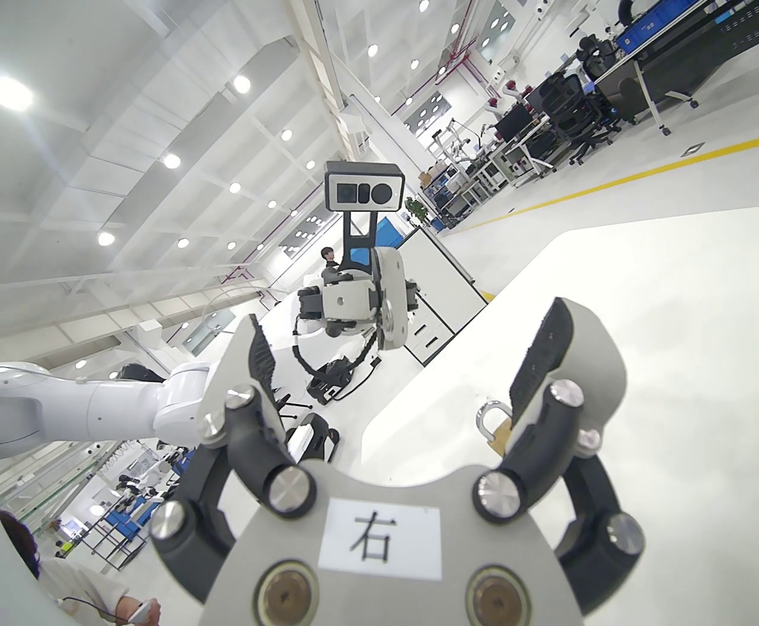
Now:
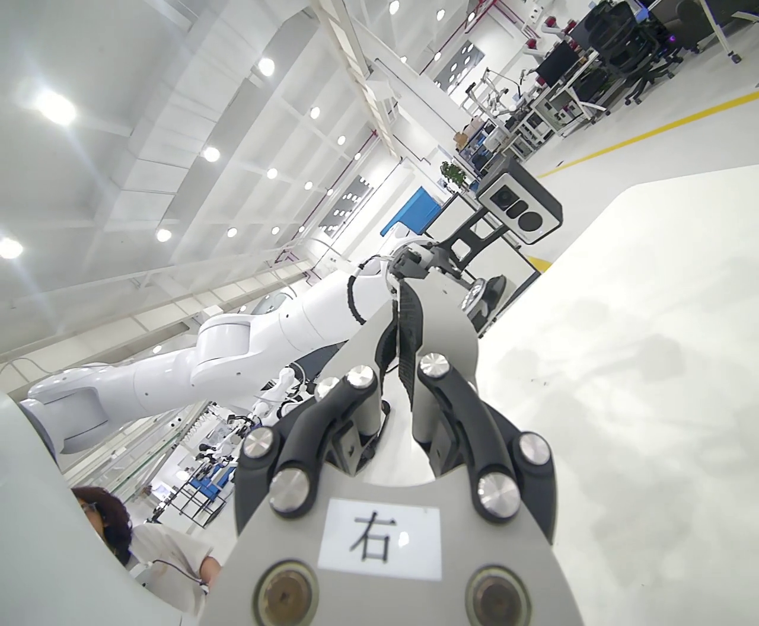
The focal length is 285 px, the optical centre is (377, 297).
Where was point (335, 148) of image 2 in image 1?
[304, 171]
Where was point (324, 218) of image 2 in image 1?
[285, 238]
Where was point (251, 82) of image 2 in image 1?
[223, 97]
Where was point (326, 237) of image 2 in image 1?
[285, 257]
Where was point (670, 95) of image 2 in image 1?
[608, 158]
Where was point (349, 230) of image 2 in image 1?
[310, 253]
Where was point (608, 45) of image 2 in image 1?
[558, 111]
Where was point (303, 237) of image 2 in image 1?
[261, 255]
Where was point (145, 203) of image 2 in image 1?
[92, 202]
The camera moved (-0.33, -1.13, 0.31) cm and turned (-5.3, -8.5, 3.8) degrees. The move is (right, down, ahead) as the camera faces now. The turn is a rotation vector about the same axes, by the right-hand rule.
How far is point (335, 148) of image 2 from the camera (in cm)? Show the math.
Match in image 1: (304, 171)
Lens distortion: small
Corrected for the turn = (304, 171) rotated by (5.3, 8.5, -3.8) degrees = (336, 146)
Shift in y = 146 − 148 = -2 px, too small to triangulate
Depth ≈ 577.6 cm
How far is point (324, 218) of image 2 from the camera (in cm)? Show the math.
Match in image 1: (285, 238)
Lens distortion: small
Corrected for the turn = (285, 238) rotated by (5.3, 8.5, -3.8) degrees = (324, 217)
Shift in y = 217 − 218 = -1 px, too small to triangulate
Depth ≈ 638.3 cm
